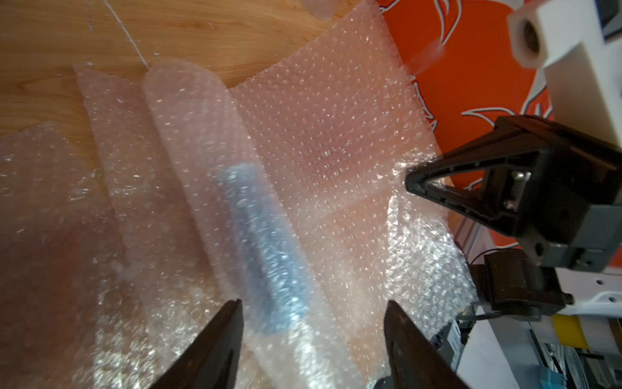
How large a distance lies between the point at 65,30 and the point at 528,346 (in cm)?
96.5

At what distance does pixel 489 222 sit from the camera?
0.17 metres

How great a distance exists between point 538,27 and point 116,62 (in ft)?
1.05

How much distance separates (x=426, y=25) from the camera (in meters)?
0.57

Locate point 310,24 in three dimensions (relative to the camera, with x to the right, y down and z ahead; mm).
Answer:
(-8, -275, 392)

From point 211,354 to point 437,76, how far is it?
28.00 inches

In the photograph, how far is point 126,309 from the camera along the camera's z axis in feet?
0.51

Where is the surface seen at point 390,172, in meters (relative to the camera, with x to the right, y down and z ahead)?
(0.065, -0.012, 0.185)

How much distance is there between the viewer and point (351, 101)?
185mm

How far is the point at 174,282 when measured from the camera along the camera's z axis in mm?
174

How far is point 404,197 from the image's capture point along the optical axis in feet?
0.62

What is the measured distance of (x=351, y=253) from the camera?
0.681ft

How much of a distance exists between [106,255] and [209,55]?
216 mm

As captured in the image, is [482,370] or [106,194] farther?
[482,370]

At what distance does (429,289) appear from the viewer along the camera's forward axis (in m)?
0.19

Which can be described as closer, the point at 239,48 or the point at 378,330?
the point at 378,330

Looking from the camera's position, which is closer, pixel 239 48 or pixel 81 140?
pixel 81 140
